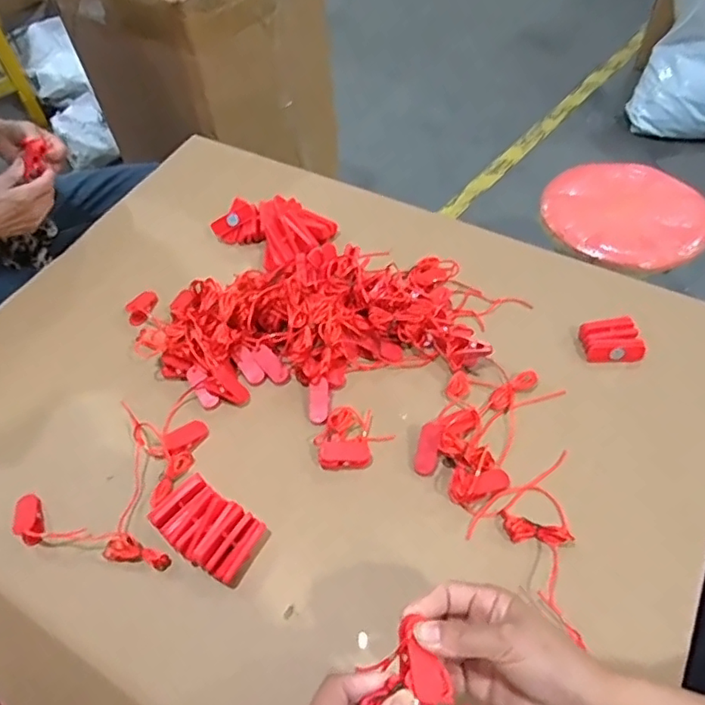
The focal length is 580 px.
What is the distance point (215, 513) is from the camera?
533 mm

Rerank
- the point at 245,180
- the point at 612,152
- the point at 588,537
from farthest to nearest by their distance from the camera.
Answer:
the point at 612,152 → the point at 245,180 → the point at 588,537

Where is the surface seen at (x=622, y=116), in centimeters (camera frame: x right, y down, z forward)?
(77.0, -67.5, 166.3)

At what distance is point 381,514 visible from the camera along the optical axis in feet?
1.804

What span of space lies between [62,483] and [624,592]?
60.1cm

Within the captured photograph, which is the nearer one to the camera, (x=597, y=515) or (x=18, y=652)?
(x=18, y=652)

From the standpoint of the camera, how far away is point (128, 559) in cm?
53.4

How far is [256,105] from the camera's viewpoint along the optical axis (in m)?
1.043

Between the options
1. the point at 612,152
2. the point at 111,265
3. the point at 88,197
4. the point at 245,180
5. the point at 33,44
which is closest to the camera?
the point at 111,265

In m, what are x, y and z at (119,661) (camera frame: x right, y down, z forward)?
(-0.196, 0.260, 0.489)

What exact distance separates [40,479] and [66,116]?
140.1 cm

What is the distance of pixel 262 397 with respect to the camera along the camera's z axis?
0.633m

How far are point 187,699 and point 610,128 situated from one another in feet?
5.699

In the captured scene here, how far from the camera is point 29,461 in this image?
0.596 m

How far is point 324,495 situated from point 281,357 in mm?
165

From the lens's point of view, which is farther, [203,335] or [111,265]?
[111,265]

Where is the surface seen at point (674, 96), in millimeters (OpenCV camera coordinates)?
(832, -662, 1504)

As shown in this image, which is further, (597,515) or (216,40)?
(216,40)

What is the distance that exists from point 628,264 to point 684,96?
86.7 cm

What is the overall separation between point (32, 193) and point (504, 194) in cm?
118.4

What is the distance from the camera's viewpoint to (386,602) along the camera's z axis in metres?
0.504

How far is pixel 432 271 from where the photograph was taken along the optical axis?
717 mm

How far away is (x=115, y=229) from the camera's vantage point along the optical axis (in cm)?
79.3
